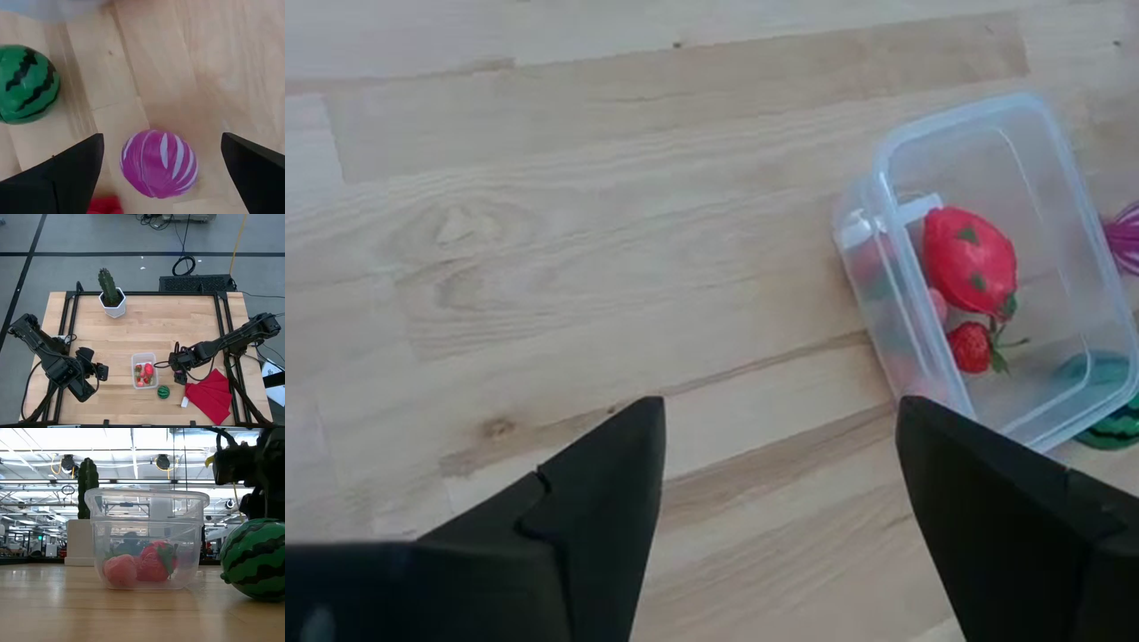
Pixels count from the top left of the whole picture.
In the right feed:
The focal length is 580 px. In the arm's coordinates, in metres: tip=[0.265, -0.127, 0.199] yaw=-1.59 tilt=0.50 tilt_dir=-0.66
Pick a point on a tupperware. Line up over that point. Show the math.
Tupperware: pixel (1069, 307)
Going straight down, the gripper lands at: (633, 382)
Offset right in the image ~ 0.241 m
Offset up in the image ~ 0.041 m
Image right, in the arm's axes = (cos(yaw), sin(yaw)) = (cos(-1.59), sin(-1.59)) = (-0.019, -1.000)
Image up, in the arm's axes = (-sin(yaw), cos(yaw)) = (1.000, -0.019)
Move = offset right * image right + offset up * image up = 0.241 * (-0.019, -1.000) + 0.041 * (1.000, -0.019) = (0.036, -0.242) m
Goal = tip + move = (0.265, -0.127) + (0.036, -0.242) = (0.301, -0.369) m
Length of the move = sqrt(0.036**2 + (-0.242)**2) = 0.245 m
Already lined up (within 0.02 m)? 0.245 >= 0.02, so no
